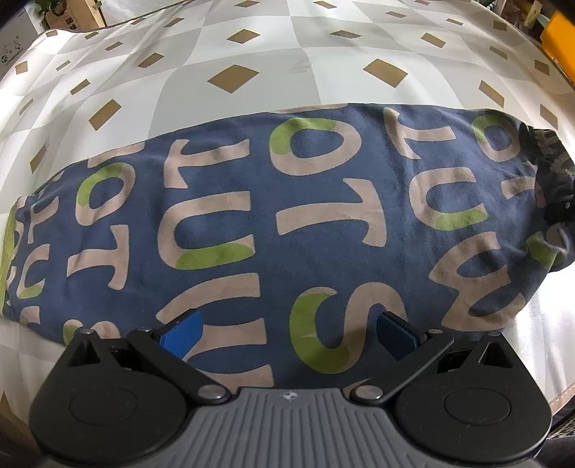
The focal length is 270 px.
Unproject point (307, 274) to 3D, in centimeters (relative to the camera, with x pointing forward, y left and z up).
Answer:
(16.8, -1.2, -1.5)

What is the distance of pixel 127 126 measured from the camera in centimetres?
23.0

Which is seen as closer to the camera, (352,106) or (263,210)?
(263,210)

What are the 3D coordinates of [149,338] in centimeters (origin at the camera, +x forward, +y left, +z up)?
(8.5, 5.1, -3.2)

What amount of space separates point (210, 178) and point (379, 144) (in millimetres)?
141

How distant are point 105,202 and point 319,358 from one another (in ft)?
0.71

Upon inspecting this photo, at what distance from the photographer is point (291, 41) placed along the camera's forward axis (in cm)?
32.5

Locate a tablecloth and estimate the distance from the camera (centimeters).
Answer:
(230, 104), 22.7 centimeters

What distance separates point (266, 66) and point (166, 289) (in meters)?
0.25

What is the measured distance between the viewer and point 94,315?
159 mm

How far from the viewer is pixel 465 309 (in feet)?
0.50

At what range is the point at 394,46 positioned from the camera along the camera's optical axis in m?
0.31

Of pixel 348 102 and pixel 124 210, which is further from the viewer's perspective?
pixel 348 102

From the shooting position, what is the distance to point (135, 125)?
0.23 meters

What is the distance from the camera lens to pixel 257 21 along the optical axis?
35.7 cm

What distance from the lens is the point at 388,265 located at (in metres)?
0.17

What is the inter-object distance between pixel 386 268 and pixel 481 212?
0.336 feet

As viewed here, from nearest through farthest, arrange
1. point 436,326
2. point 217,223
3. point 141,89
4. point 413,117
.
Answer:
1. point 436,326
2. point 217,223
3. point 413,117
4. point 141,89
